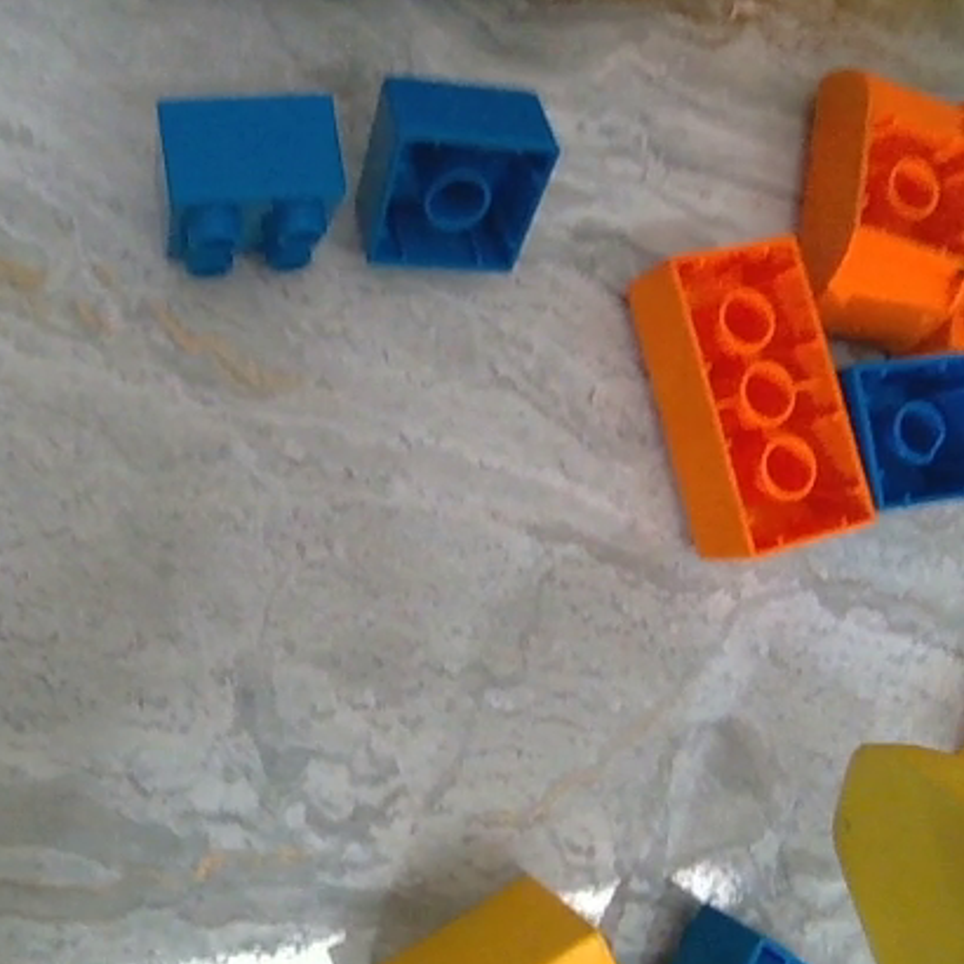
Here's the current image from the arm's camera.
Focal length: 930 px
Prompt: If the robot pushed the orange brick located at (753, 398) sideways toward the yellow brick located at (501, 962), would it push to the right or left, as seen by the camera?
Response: Left.

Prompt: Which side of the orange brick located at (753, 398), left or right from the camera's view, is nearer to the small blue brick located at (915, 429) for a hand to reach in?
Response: Right.

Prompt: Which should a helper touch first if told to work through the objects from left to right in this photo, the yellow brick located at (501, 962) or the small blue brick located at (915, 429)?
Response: The yellow brick.

